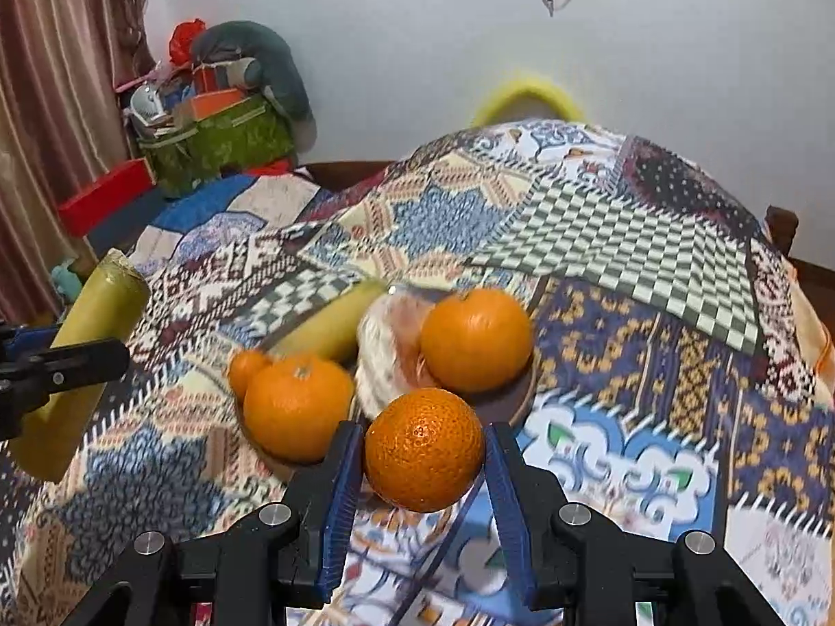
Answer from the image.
[request] what's the real distance the smaller orange @ <247, 369> to the banana @ <330, 324>
Report lengths in mm. Leave out the unit.
[reply] 67
[request] Which is nearer to us in this shot, the dark brown plate @ <511, 403> or the red box @ <103, 197>?
[reply] dark brown plate
[request] What is the depth value of the smaller orange @ <247, 369> (mm)? Leave out the unit.
[reply] 239
[request] Tell me if the small mandarin @ <426, 427> would slide into a 20 mm opening without touching the sides. Yes or no?
[reply] No.
[request] The banana @ <330, 324> or the pale peeled fruit @ <388, 352>, which one's closer?
[reply] pale peeled fruit
[request] Tell me the distance from the viewpoint to the small mandarin @ <426, 427>. Report lengths in mm. Leave out the unit.
[reply] 111
[request] I'd like to know the distance between the red box @ <103, 197> and the small mandarin @ <426, 427>. Report lengths in mm. Leave out the unit.
[reply] 1167
